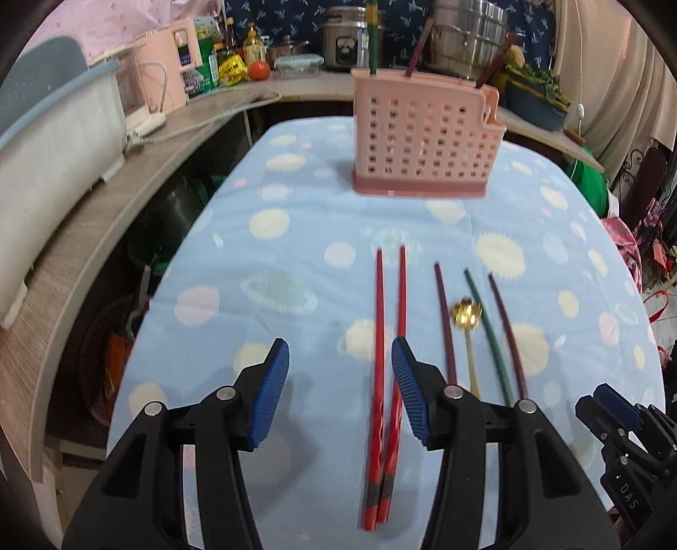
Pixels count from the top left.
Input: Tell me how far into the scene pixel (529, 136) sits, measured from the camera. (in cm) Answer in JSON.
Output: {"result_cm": 48}
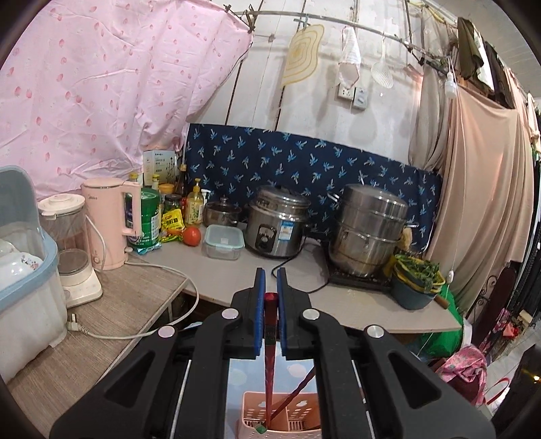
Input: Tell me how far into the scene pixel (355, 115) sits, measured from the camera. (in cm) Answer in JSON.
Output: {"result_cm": 99}
